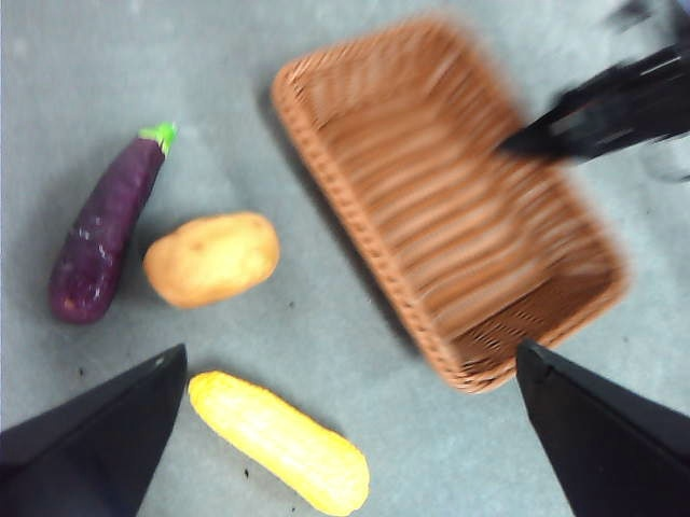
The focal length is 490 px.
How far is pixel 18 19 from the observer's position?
39.4 centimetres

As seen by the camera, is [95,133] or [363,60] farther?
[363,60]

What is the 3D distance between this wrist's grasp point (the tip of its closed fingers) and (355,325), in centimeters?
26.5

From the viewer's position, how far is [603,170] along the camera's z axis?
0.585 m

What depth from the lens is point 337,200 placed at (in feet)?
1.209

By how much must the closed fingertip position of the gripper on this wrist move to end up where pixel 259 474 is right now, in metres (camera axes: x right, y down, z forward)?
(-0.063, 0.118, 0.197)

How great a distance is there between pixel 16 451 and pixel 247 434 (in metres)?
0.235

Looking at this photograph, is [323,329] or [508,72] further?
[508,72]

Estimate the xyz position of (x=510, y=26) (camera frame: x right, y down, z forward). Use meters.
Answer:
(0.201, -0.299, 0.631)

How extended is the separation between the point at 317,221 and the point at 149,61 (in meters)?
0.198

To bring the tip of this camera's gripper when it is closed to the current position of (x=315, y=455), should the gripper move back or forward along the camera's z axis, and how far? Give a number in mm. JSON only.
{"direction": "forward", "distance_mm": 173}

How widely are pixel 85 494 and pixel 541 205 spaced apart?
421mm

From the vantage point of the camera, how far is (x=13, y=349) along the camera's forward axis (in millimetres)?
308

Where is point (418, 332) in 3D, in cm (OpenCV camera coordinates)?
(4.6, 5.1, 34.5)

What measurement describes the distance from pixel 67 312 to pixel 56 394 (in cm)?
5.3

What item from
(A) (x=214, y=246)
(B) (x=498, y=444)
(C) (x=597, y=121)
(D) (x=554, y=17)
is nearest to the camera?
(A) (x=214, y=246)

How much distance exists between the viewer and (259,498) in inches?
12.75

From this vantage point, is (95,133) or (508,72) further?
(508,72)

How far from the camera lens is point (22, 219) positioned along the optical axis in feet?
1.111

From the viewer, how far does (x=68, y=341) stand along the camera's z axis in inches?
12.62

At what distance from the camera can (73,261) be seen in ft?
1.001

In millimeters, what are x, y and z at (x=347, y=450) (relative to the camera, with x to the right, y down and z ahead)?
(-4, 124, 318)

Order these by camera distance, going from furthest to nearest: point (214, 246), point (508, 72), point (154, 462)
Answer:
point (508, 72)
point (214, 246)
point (154, 462)

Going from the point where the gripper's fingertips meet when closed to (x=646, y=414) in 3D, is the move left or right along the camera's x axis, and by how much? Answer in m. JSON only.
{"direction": "right", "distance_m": 0.054}

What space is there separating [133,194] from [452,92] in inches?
12.35

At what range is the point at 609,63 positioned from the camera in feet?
2.234

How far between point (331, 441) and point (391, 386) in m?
0.085
